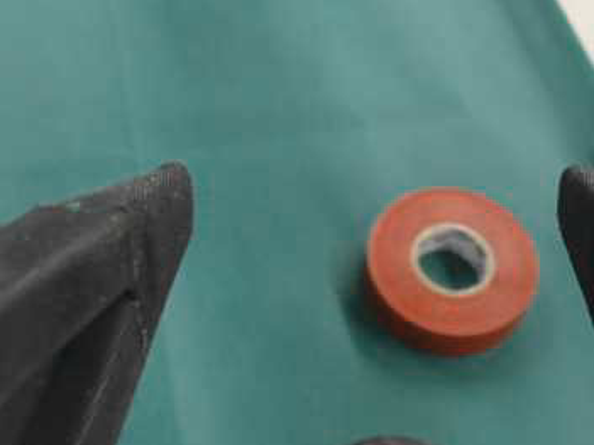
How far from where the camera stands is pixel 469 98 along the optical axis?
546mm

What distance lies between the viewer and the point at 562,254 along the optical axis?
49.6cm

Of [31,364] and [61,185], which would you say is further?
[61,185]

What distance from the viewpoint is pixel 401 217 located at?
1.572 ft

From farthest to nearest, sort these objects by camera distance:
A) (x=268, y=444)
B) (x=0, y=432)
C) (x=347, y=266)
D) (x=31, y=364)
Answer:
(x=347, y=266) → (x=268, y=444) → (x=0, y=432) → (x=31, y=364)

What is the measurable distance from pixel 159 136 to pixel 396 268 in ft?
0.441

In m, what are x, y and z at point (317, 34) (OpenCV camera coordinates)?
(0.011, -0.099, 0.562)

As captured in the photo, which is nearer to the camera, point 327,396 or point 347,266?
point 327,396

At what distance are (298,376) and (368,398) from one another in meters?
0.030

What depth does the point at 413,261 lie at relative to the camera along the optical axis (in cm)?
46.9

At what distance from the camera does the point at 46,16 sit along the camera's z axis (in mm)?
554

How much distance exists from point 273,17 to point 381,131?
0.092 m

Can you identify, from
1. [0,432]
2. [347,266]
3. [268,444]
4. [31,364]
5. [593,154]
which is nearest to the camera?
[31,364]

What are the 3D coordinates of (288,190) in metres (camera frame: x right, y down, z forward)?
(-0.004, -0.015, 0.504)

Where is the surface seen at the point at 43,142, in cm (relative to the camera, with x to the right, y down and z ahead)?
(-11.8, -3.7, 50.8)

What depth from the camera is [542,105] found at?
21.53 inches

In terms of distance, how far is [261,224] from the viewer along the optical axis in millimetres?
492

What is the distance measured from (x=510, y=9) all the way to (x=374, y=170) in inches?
5.59

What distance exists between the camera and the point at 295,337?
0.461 m

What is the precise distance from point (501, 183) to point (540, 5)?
130 mm

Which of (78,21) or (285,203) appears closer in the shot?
(285,203)

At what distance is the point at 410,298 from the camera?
0.455 m

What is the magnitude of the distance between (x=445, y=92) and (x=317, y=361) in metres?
0.169
